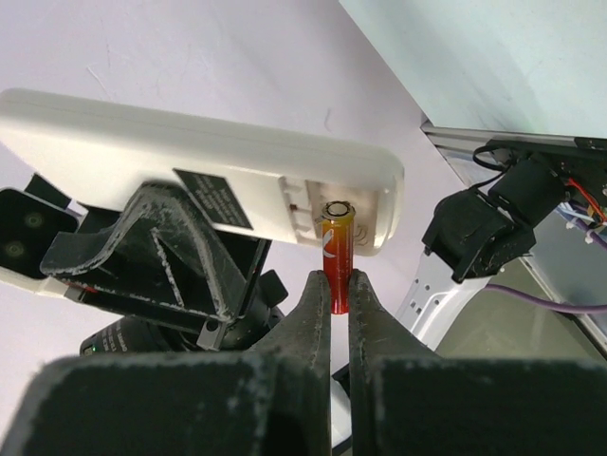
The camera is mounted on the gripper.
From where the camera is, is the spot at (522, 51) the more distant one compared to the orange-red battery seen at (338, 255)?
yes
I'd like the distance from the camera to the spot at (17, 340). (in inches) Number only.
27.8
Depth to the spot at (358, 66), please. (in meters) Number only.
0.661
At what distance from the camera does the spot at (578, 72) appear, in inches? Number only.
11.1
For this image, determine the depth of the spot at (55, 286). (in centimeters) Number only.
23.5
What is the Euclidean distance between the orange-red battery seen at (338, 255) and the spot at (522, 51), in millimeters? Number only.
300
